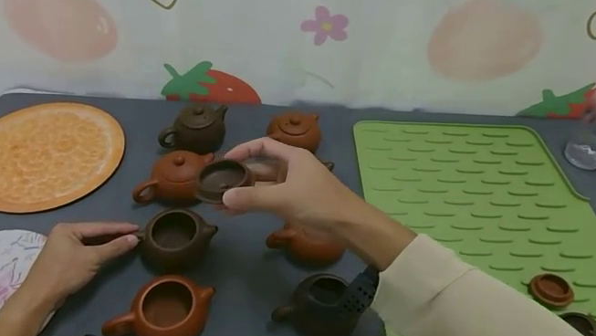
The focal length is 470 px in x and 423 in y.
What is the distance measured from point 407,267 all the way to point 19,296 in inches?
14.17

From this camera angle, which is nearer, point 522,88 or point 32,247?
point 32,247

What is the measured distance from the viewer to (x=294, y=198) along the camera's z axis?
0.399 m

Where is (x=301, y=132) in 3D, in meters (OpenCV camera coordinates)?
(0.005, -0.056, 0.674)

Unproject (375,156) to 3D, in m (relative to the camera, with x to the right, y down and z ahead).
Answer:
(0.116, -0.020, 0.715)

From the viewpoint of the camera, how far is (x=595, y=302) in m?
0.596

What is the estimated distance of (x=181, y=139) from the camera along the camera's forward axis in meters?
0.665

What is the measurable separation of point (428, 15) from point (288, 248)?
39.6 cm

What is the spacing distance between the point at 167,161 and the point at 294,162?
253 mm

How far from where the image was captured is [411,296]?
0.371 meters

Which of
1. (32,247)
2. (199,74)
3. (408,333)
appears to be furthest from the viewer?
(199,74)

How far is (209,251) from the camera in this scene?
1.925 ft

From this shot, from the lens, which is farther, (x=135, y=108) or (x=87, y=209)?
(x=135, y=108)

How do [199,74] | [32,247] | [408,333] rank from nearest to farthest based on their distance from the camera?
1. [408,333]
2. [32,247]
3. [199,74]

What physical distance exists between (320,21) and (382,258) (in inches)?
15.95

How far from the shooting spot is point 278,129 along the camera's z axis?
2.192 ft

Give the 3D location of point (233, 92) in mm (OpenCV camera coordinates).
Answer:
(-105, -136, 752)

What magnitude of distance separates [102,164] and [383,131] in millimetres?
427

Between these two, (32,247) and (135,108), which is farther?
(135,108)

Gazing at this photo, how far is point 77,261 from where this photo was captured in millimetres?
494

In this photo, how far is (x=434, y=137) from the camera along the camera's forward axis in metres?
0.755

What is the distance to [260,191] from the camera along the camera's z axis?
1.294 feet

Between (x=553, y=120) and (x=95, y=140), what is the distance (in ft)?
2.424
